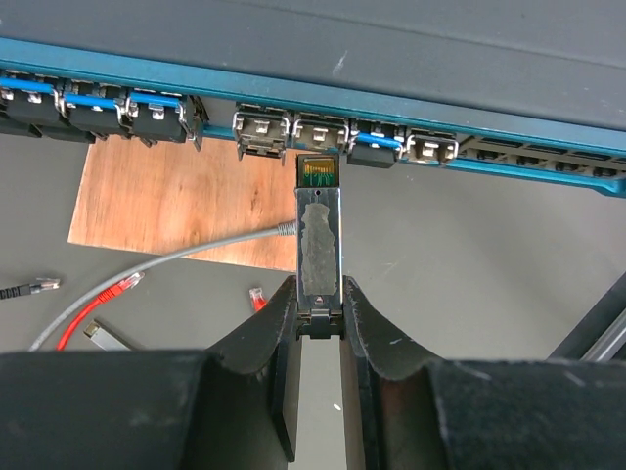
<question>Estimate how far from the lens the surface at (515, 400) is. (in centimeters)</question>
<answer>3.2 centimeters.</answer>
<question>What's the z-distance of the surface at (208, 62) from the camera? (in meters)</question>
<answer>0.084 meters.</answer>
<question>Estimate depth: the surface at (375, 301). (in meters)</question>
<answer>0.388 meters.</answer>
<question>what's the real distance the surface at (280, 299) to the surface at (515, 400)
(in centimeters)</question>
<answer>8.9 centimeters.</answer>
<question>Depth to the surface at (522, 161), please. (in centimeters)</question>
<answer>12.3 centimeters.</answer>
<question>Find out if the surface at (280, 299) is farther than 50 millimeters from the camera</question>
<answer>Yes.</answer>
